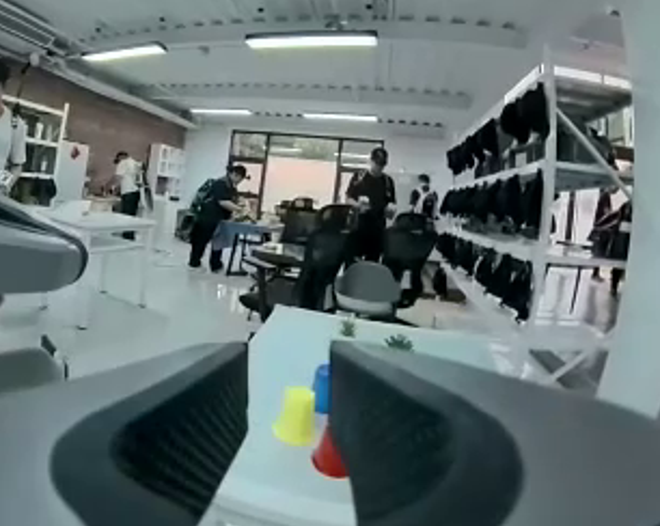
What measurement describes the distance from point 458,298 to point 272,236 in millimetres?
2534

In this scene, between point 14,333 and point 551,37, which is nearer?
point 14,333

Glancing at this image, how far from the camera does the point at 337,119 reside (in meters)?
4.315

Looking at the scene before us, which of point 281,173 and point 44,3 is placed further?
point 281,173

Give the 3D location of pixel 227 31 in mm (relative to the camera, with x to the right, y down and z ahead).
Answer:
(-1004, -2293, 2588)

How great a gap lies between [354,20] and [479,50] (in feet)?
4.190

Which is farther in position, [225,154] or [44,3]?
[225,154]

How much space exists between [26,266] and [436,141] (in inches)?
196.12

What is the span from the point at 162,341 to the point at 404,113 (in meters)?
4.090

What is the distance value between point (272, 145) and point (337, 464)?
4386 mm

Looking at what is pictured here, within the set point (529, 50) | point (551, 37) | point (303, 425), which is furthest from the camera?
point (529, 50)

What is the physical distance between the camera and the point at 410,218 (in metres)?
2.704

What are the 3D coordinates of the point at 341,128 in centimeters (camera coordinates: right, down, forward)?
(19.8, -188.5, 431.6)

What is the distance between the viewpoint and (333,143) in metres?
4.335

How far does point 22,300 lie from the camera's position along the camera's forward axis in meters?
2.090

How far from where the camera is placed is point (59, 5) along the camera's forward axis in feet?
6.317

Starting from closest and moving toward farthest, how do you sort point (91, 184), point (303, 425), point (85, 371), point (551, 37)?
point (303, 425) < point (85, 371) < point (551, 37) < point (91, 184)

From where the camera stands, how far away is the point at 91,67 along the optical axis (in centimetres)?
318.2

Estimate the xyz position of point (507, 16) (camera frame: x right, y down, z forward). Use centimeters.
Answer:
(160.7, -198.0, 210.0)

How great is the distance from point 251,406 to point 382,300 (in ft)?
5.932

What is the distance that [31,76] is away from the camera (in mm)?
2599

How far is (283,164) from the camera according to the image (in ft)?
14.423

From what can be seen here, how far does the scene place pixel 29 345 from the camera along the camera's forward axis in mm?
1634
